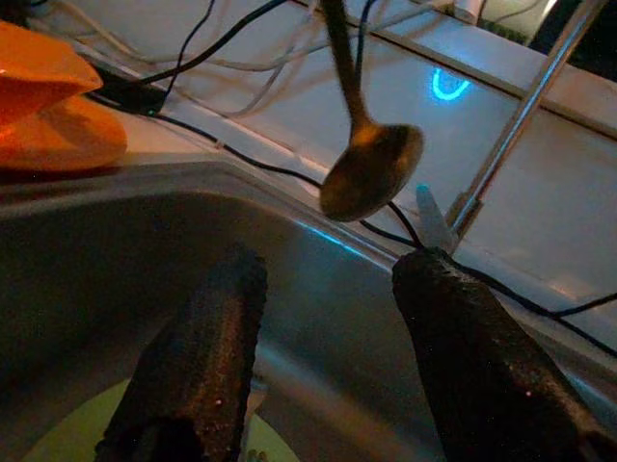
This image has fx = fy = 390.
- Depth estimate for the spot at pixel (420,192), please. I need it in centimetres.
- 36.6 cm
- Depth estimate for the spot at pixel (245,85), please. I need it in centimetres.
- 48.7 cm
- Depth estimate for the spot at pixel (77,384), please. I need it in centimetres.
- 29.2 cm
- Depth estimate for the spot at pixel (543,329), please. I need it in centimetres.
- 38.6 cm
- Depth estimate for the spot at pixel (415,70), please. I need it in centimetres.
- 41.7 cm
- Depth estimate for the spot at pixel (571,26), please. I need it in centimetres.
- 32.5 cm
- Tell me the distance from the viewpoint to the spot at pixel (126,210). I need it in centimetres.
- 28.5 cm
